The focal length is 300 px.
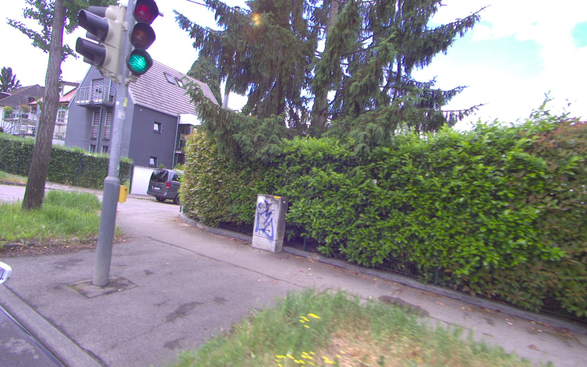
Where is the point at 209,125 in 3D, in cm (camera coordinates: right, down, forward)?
(-177, -133, 629)

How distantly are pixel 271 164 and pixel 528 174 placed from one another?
458 cm

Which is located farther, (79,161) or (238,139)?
(79,161)

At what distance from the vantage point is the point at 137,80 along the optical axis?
3506 millimetres

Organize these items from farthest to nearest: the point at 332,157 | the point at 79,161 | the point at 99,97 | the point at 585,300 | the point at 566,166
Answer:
the point at 99,97
the point at 79,161
the point at 332,157
the point at 566,166
the point at 585,300

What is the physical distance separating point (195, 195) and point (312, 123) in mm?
3669

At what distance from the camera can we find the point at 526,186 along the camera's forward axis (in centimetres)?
427

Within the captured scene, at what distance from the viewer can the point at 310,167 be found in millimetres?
6227

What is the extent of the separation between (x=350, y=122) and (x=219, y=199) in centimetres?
356

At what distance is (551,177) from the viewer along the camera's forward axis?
13.6ft

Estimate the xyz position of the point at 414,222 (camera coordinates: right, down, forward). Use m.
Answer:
(2.01, 0.50, 5.10)

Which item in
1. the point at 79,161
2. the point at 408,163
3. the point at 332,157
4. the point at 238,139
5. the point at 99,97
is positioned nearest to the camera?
the point at 408,163

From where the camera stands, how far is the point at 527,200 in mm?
4270

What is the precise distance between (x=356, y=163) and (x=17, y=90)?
6488 cm

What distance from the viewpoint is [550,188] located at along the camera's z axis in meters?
4.13

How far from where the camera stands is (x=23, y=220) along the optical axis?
529 cm

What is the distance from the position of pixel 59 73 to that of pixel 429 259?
7.88m

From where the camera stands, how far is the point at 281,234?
6245mm

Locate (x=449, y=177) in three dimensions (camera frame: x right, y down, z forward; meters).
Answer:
(2.54, -0.23, 4.97)

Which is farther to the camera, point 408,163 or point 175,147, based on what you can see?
point 175,147

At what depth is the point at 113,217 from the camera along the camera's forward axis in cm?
354

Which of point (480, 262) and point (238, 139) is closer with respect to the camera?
point (480, 262)

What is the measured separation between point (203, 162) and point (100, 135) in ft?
73.8
